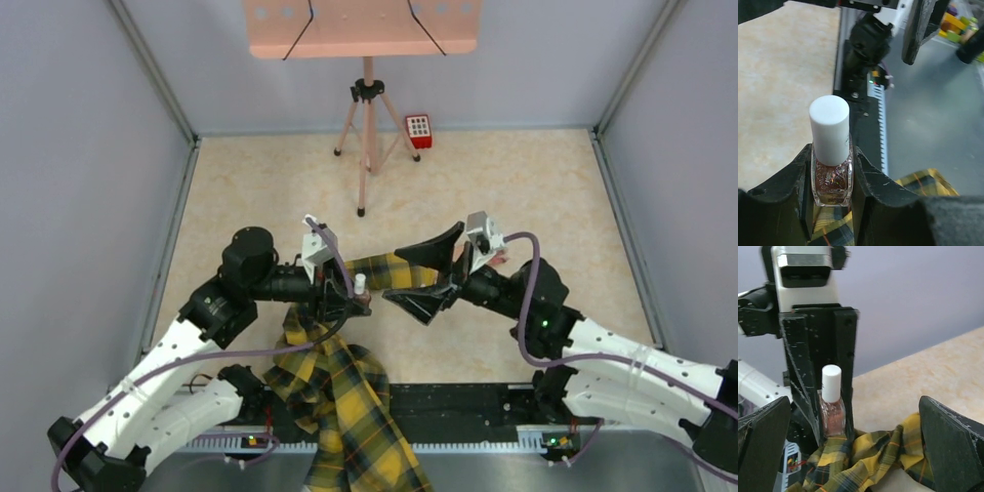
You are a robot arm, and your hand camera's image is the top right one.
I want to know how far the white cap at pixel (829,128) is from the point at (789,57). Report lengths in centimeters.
about 48.0 centimeters
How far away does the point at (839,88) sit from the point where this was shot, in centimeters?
about 52.2 centimeters
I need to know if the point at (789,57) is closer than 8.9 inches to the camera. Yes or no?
no
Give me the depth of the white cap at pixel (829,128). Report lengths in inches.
about 3.2 inches
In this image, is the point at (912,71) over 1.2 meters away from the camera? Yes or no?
no
